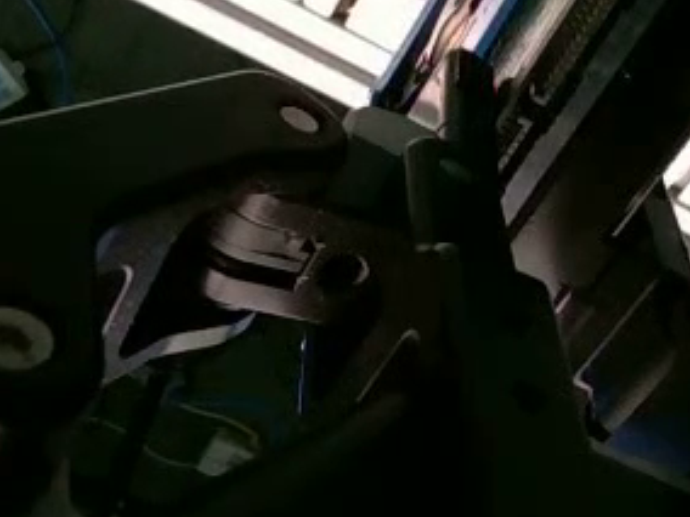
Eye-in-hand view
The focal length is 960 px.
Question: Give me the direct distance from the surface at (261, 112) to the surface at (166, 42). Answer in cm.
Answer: roughly 132.8 centimetres

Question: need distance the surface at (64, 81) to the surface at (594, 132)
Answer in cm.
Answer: Around 139.8 centimetres, point to point.

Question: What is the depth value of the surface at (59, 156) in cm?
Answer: The depth is 9.3 centimetres.

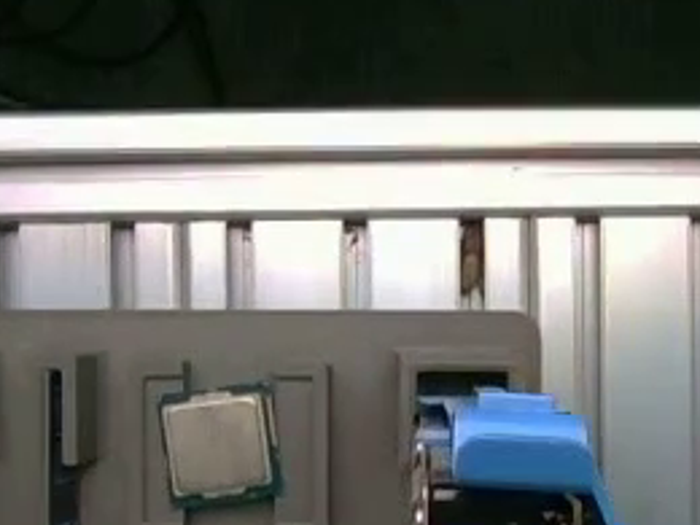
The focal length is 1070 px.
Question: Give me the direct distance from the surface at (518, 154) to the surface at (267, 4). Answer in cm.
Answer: roughly 92.4 centimetres

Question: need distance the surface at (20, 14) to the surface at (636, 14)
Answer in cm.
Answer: Around 69.9 centimetres, point to point.

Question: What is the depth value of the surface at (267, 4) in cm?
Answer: The depth is 124.5 centimetres.

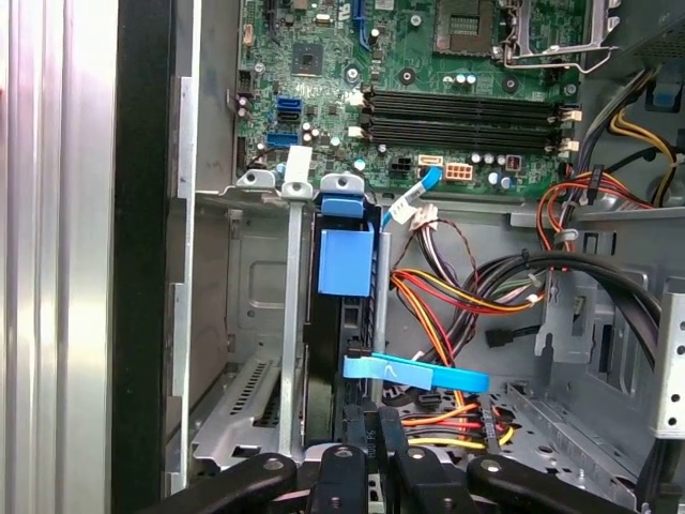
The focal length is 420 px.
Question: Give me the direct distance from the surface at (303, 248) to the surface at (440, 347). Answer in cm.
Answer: roughly 12.4 centimetres

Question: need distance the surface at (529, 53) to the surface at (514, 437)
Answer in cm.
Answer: Around 25.6 centimetres, point to point.

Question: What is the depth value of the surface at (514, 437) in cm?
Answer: The depth is 25.4 centimetres.

